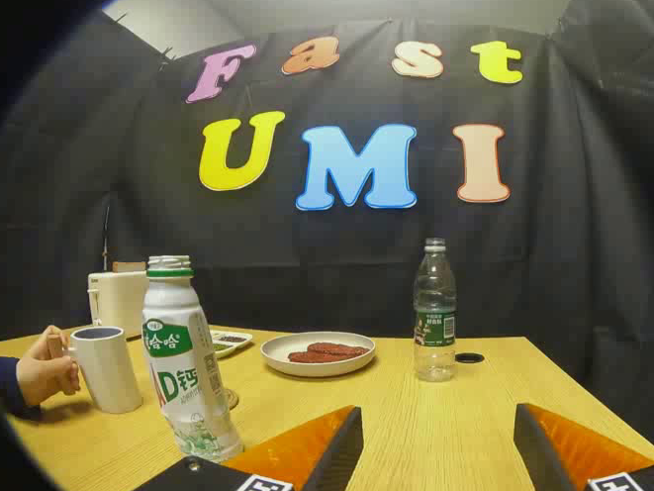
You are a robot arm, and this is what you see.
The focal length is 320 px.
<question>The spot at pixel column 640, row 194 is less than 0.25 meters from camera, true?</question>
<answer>No.</answer>
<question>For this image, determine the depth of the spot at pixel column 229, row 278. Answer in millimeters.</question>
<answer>950</answer>
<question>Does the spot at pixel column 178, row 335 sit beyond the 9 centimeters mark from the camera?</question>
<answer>Yes.</answer>
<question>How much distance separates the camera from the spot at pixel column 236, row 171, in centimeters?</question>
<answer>99.6</answer>
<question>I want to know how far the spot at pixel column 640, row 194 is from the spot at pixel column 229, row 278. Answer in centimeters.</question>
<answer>112.3</answer>
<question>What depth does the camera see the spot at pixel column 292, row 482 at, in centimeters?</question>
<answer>7.6</answer>
